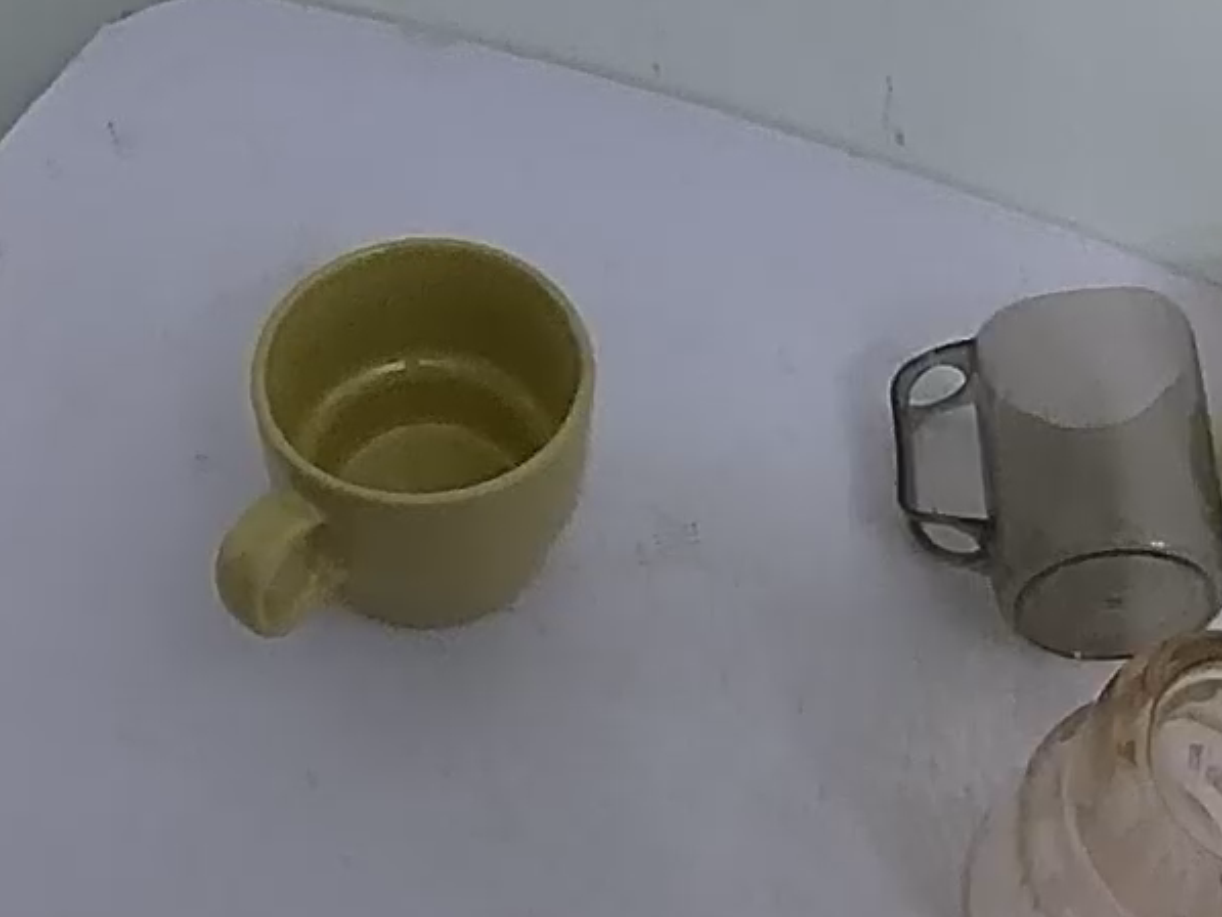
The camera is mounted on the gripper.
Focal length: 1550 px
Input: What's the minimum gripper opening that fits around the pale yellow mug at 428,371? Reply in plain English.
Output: The real-world width of the pale yellow mug at 428,371 is close to 8.7 centimetres.
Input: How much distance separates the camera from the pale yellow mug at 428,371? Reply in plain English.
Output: Along the camera's viewing axis, the pale yellow mug at 428,371 is 43.2 centimetres out.
